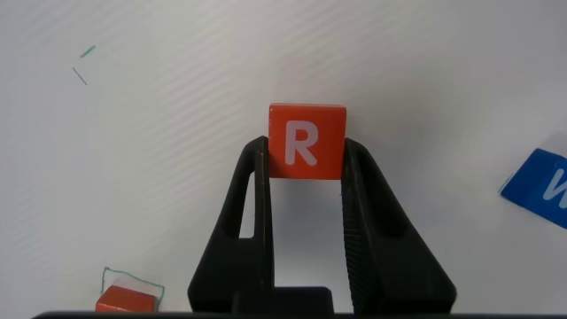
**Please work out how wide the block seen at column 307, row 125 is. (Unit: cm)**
3.0 centimeters

